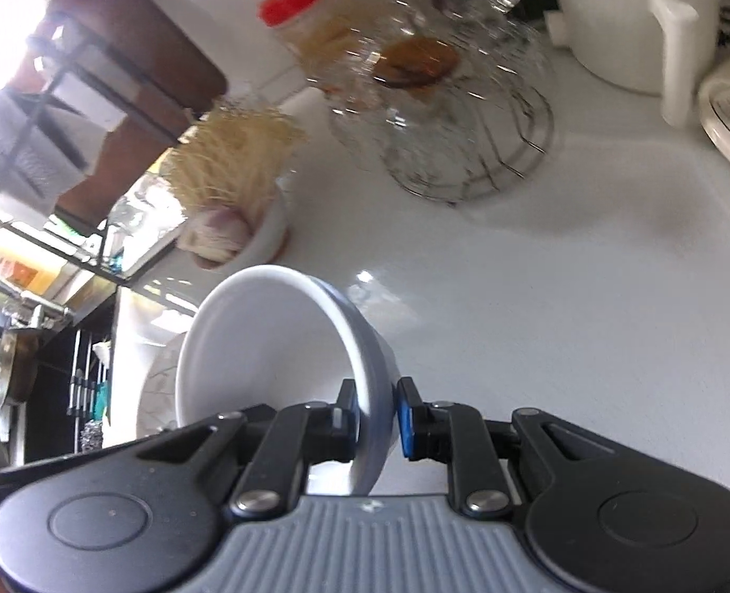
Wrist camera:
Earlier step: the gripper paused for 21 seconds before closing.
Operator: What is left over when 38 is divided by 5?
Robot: 3
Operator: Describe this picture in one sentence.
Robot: A dark gripper holds a white bowl by its rim above a shiny white counter, with garlic, glass jars in a wire rack and a dish rack nearby.
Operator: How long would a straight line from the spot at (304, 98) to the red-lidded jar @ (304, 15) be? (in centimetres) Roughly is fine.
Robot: 18
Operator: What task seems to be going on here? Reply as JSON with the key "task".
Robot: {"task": "moving a white bowl in a kitchen"}
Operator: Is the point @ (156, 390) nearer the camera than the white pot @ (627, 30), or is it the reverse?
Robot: white pot
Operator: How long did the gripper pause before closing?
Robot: 21 seconds
